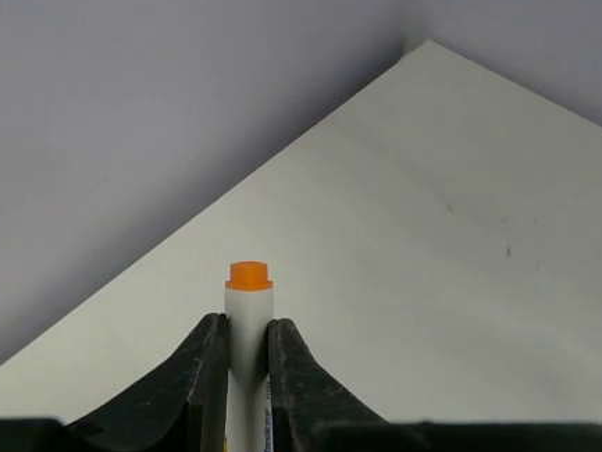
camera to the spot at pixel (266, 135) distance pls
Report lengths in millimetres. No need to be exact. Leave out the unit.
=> 460
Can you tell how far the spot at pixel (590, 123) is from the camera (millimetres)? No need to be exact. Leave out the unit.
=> 436
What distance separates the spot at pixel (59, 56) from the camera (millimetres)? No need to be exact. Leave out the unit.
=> 291
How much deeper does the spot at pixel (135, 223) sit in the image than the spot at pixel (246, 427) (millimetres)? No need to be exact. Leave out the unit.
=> 266
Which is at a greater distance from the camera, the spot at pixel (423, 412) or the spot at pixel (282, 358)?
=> spot at pixel (423, 412)
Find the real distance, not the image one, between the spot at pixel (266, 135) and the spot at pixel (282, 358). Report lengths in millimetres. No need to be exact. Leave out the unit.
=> 369
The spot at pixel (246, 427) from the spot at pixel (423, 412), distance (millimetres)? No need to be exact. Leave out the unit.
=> 203
